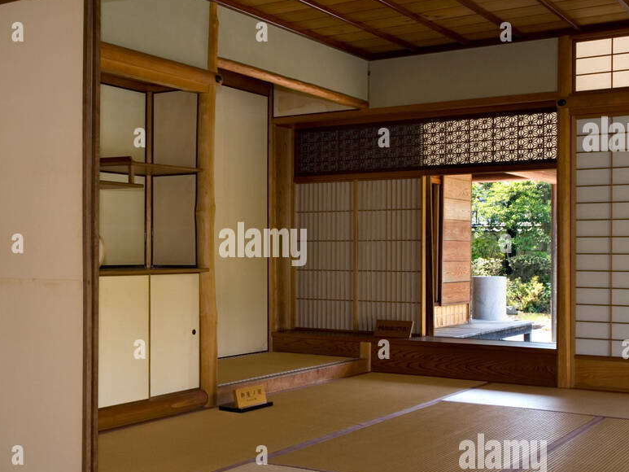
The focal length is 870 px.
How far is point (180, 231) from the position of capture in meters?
5.77

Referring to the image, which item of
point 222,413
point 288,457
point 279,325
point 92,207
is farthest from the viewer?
point 279,325

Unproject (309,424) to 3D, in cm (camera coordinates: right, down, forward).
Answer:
(-3, 113, 520)

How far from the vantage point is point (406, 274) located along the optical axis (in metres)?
7.81

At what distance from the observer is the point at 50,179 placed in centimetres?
347

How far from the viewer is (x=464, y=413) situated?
223 inches

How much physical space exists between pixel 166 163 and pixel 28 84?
7.53 feet

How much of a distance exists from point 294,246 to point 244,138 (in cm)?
120

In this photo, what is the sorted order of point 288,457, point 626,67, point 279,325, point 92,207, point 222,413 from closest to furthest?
point 92,207 → point 288,457 → point 222,413 → point 626,67 → point 279,325

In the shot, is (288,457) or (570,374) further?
(570,374)

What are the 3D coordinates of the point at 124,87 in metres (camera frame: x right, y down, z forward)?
(-1.23, -0.96, 5.65)

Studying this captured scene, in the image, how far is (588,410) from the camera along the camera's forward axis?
5.79 meters

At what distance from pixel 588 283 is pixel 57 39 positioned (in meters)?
4.74

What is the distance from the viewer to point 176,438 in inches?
186

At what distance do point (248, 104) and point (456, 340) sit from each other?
9.09 ft

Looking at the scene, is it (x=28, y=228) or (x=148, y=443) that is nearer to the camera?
(x=28, y=228)

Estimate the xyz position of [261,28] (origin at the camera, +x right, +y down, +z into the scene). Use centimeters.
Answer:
(-40, -155, 662)

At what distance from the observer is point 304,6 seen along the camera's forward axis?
6.26 metres

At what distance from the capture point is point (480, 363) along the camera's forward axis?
710 cm

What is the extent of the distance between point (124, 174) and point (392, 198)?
297cm

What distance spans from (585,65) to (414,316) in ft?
8.16

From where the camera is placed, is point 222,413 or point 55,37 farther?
point 222,413

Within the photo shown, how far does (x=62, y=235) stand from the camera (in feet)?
11.2
